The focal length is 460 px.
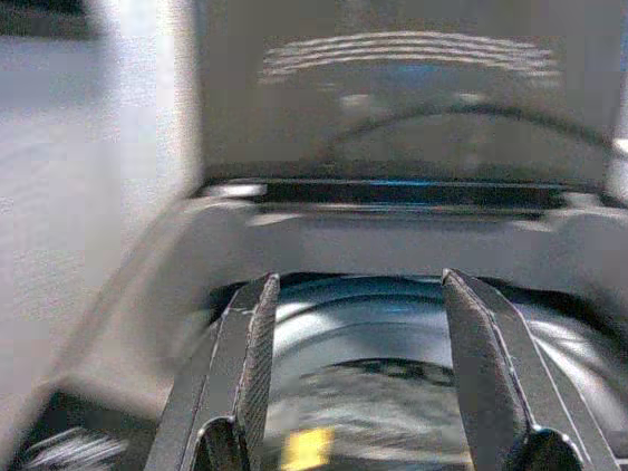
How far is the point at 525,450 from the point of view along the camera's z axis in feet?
0.225

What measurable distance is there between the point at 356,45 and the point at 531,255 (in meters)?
0.269

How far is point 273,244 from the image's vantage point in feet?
1.513

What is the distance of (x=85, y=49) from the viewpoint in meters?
0.520

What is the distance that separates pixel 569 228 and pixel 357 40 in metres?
0.273

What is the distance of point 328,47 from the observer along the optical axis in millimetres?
432

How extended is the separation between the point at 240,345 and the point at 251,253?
38.1 cm

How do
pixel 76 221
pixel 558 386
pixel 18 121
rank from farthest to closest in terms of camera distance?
pixel 76 221, pixel 18 121, pixel 558 386

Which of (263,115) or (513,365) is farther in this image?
(263,115)

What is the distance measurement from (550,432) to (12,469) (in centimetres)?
20.9

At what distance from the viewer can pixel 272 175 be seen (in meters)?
0.477

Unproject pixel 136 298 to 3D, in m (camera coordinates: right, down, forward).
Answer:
(-0.116, 0.041, 0.295)

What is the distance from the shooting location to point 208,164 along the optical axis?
467 mm

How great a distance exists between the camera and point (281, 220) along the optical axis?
0.451m

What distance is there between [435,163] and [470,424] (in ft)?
1.380

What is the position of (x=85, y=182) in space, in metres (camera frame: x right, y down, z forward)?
(-0.278, -0.064, 0.543)

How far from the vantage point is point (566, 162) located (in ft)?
1.564

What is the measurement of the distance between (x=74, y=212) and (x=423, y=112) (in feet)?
1.330

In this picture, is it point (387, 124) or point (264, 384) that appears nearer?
point (264, 384)

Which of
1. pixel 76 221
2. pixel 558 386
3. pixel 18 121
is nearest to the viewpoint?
pixel 558 386

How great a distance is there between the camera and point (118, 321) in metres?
0.271

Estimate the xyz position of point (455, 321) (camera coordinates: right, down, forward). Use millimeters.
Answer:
(31, 19, 101)

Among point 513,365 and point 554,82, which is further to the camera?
point 554,82
